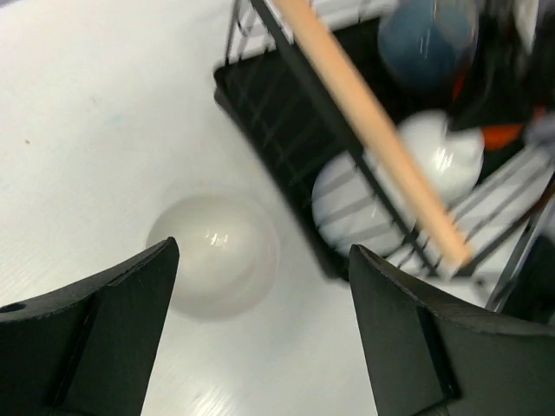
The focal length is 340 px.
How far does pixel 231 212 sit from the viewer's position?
0.33 metres

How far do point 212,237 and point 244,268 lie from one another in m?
0.04

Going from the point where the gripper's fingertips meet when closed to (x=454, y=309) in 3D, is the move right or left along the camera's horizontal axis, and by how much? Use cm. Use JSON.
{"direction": "right", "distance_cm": 4.7}

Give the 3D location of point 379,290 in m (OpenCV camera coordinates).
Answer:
(0.032, 0.025, 0.105)

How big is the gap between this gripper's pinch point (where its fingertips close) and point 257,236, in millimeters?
183

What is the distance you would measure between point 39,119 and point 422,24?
45.6 cm

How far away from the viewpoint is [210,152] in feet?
1.33

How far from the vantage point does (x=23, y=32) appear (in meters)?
0.37

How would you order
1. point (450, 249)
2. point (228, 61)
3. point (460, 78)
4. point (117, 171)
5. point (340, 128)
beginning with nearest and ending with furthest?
point (450, 249)
point (340, 128)
point (117, 171)
point (228, 61)
point (460, 78)

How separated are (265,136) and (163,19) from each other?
0.21m

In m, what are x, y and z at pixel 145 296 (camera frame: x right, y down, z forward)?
(-0.044, 0.029, 0.113)

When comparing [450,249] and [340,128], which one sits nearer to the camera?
[450,249]

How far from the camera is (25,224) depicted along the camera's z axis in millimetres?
332

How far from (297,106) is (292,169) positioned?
0.09 m

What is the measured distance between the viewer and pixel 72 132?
365mm

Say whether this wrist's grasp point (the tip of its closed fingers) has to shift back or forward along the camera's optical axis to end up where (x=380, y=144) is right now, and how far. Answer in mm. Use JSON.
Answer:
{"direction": "forward", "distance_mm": 55}

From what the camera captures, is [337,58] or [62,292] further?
[337,58]

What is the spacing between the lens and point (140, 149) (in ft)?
1.25

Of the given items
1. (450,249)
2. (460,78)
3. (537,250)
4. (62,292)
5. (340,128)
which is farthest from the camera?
(537,250)

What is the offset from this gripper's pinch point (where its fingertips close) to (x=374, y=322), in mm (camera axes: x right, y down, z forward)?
(38, 19, -39)

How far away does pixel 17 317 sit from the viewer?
0.06 metres

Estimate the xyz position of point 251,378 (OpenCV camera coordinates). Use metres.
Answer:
(-0.026, 0.178, 0.356)

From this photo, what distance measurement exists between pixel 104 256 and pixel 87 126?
14.5 cm

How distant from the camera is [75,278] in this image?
1.092 ft

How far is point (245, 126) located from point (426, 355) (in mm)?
349

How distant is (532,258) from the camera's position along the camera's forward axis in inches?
20.13
